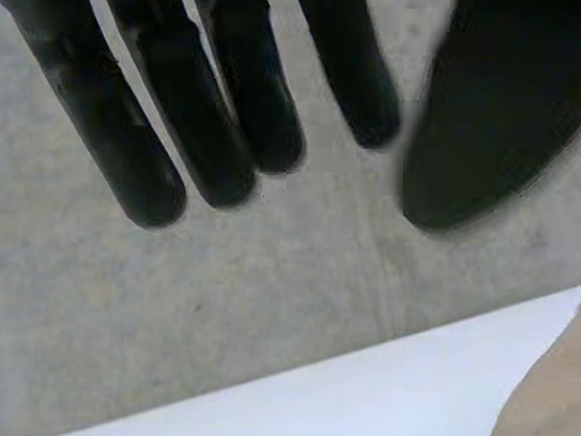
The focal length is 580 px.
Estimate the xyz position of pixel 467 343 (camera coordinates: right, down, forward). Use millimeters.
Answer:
(195, 138, 620)

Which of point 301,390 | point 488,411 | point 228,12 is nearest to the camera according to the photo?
point 228,12

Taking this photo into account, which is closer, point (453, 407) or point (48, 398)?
point (453, 407)

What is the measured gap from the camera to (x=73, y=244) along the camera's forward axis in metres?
0.633

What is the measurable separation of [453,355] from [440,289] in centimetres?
10.6

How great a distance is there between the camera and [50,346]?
0.638 meters

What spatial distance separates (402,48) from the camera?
2.170 ft

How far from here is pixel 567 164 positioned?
697mm

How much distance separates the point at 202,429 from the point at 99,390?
15.0 cm

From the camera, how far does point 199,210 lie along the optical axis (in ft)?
2.121

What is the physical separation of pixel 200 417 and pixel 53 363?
0.591 ft

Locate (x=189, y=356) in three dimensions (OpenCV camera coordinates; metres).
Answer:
(-0.115, 0.158, 0.657)

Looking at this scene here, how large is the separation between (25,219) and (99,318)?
13.4 cm

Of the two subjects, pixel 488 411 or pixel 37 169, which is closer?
pixel 488 411

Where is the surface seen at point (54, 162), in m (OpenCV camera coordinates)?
(-0.253, -0.060, 0.625)

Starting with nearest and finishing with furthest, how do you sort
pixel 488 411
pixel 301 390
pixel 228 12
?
1. pixel 228 12
2. pixel 488 411
3. pixel 301 390

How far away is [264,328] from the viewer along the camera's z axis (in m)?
0.665

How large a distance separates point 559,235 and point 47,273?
0.607 m

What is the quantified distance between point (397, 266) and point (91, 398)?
38.2cm

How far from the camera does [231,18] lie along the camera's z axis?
0.151 meters

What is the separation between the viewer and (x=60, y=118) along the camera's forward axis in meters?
0.622

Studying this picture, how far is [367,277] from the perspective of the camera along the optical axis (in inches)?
26.62

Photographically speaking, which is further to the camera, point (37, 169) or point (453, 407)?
point (37, 169)
